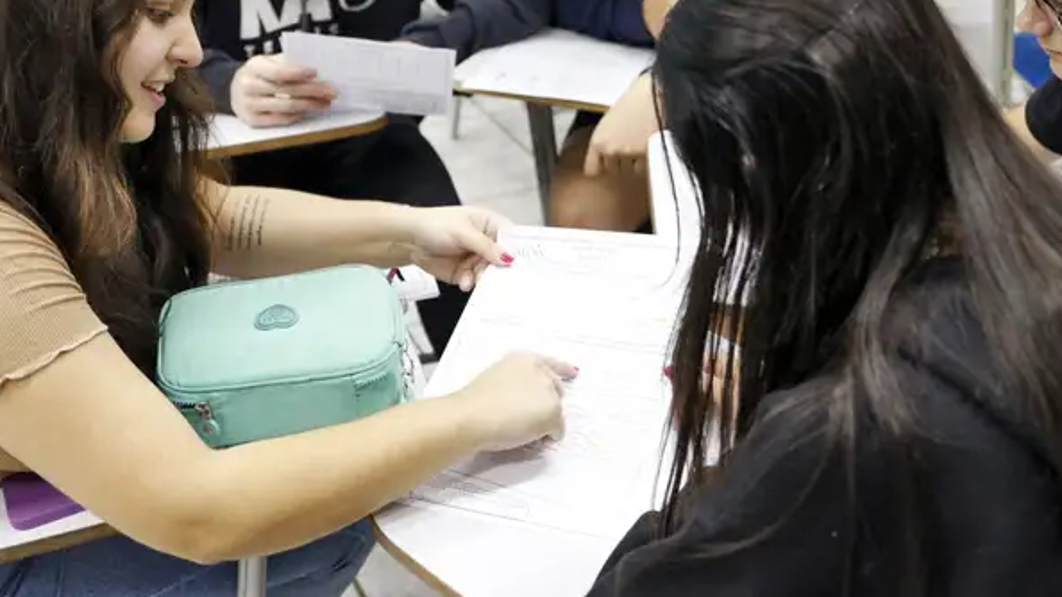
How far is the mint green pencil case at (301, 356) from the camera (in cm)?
107.7
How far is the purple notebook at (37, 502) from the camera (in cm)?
104.5
